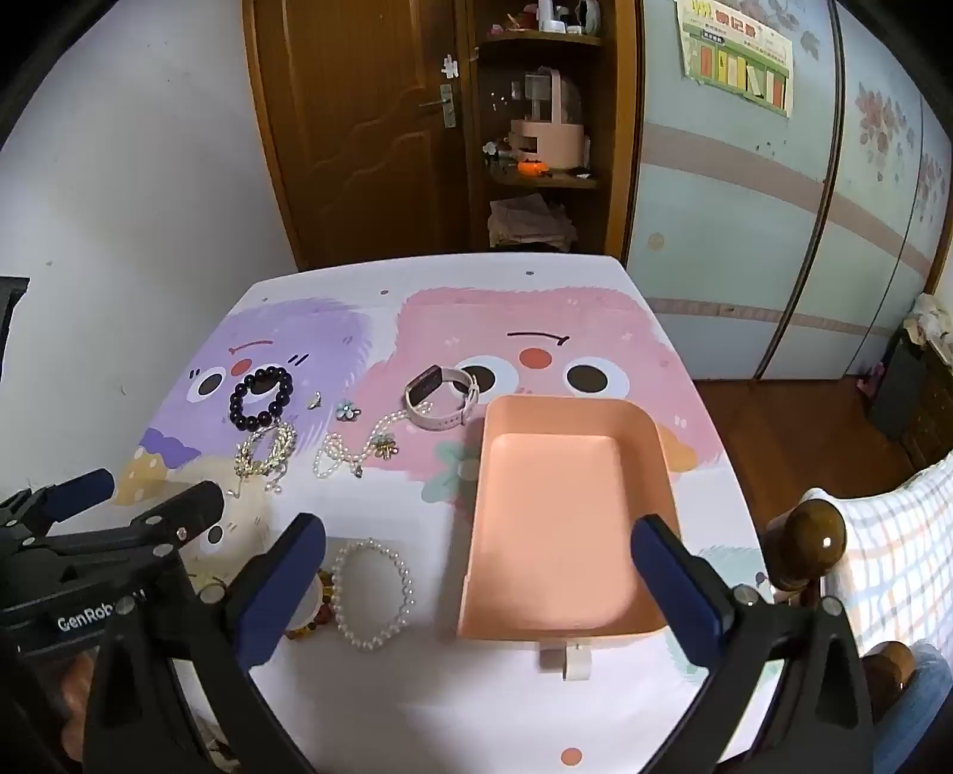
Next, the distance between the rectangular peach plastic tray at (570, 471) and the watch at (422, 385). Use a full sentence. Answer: The segment joining the rectangular peach plastic tray at (570, 471) and the watch at (422, 385) has a length of 15.3cm.
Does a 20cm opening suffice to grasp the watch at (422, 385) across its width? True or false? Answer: True.
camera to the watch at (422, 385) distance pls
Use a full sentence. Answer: Seen from the camera, the watch at (422, 385) lies at a depth of 33.2cm.
